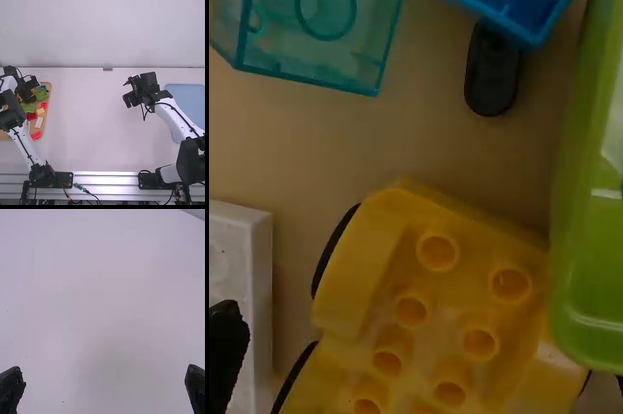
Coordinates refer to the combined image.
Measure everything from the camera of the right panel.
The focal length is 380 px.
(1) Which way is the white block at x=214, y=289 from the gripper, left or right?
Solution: left
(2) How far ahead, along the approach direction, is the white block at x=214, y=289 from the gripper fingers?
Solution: 0.015 m
